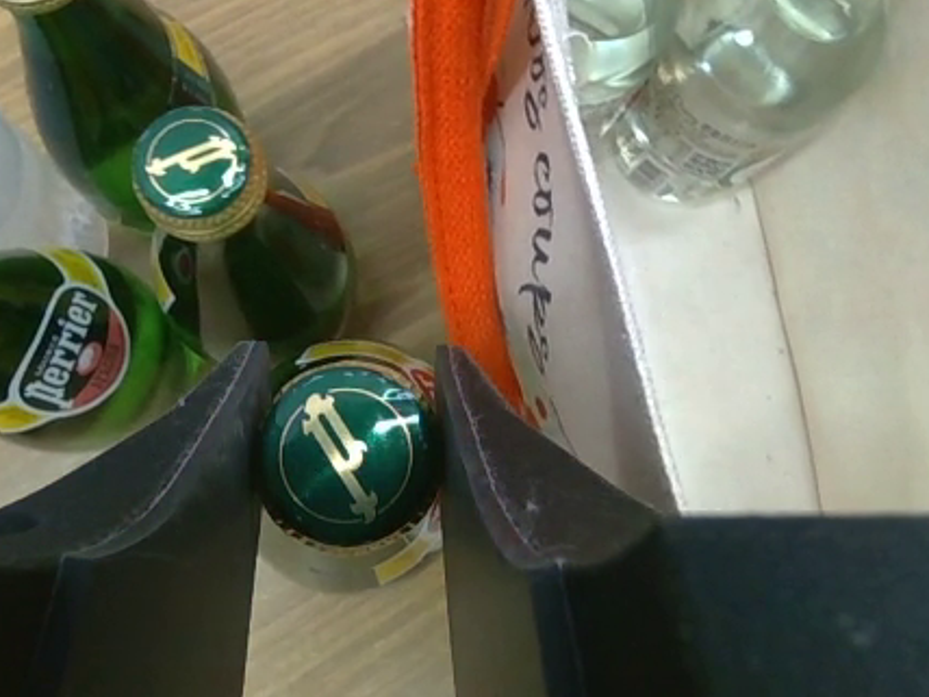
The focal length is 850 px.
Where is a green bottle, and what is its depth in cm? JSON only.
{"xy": [250, 250], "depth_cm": 22.2}
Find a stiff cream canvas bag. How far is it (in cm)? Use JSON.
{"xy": [849, 335], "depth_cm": 32.8}
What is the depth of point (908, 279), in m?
0.298
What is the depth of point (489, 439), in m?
0.101
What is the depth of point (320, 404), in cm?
11.8
